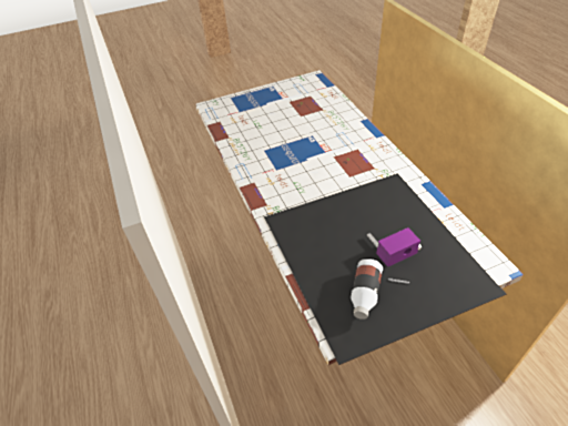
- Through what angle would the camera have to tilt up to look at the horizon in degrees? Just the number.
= 47
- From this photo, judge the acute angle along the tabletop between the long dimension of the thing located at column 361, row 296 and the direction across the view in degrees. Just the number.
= 74
